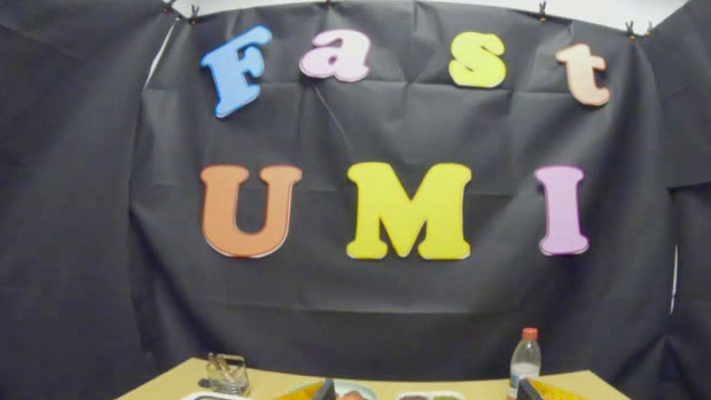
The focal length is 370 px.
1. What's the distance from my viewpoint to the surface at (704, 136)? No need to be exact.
73 cm
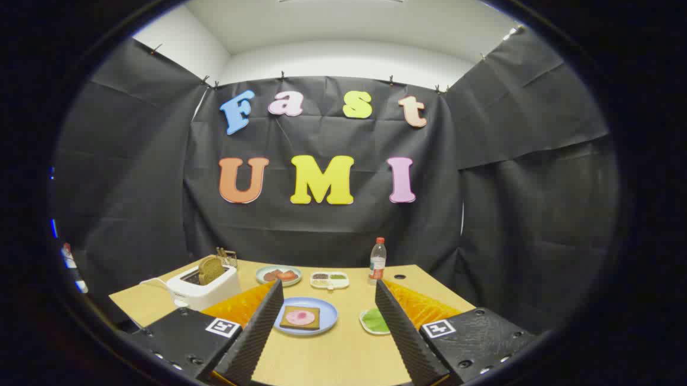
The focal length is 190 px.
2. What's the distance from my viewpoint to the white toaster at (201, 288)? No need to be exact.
26 cm
